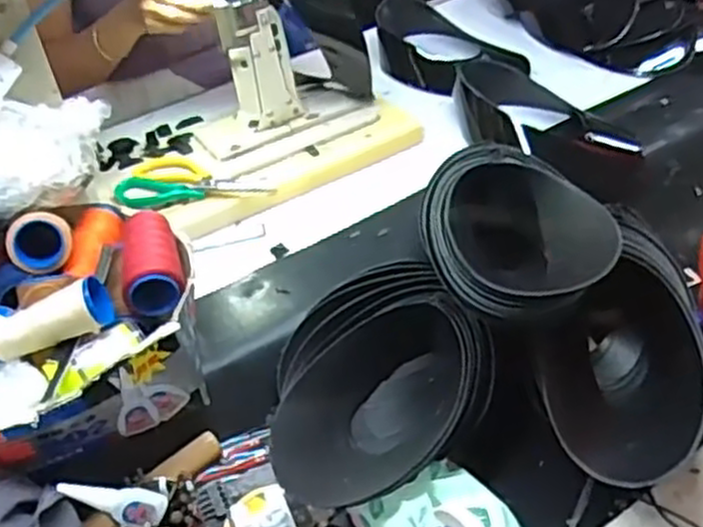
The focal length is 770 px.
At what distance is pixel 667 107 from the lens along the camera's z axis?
3.291ft

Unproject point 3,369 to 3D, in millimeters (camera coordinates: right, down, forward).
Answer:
(-282, 86, 614)

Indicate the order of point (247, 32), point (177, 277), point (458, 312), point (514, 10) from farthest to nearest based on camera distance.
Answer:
1. point (514, 10)
2. point (247, 32)
3. point (458, 312)
4. point (177, 277)

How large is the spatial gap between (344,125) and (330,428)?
431 millimetres

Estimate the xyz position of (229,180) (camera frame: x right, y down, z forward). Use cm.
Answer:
(-14.3, -9.7, 89.5)

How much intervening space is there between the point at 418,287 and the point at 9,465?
0.39 meters

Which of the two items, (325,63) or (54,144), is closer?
(54,144)

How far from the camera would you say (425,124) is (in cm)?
101.5

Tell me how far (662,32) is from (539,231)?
1.605 ft

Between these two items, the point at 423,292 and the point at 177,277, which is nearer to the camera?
the point at 177,277

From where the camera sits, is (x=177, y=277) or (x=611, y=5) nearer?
(x=177, y=277)

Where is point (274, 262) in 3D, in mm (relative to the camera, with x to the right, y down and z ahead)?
(-86, -2, 852)

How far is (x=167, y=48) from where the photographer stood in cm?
125.9

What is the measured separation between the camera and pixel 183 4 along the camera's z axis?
36.36 inches

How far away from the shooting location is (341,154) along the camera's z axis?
0.93 metres

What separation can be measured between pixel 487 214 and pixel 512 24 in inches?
20.04

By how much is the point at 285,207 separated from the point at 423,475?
0.37m

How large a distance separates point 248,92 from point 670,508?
0.65 meters

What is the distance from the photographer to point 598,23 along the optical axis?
43.56 inches

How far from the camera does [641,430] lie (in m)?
0.66

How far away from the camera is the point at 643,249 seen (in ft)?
2.51

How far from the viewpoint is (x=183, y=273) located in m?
0.66

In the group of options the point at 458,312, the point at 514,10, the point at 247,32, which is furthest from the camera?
the point at 514,10
